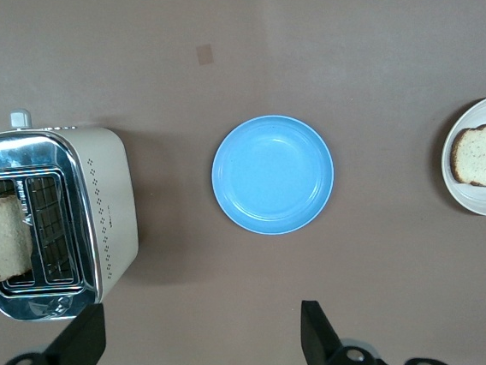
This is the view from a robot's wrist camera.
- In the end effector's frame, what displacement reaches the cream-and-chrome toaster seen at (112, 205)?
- Left 15.2 centimetres, up 0.3 centimetres, forward 31.0 centimetres.
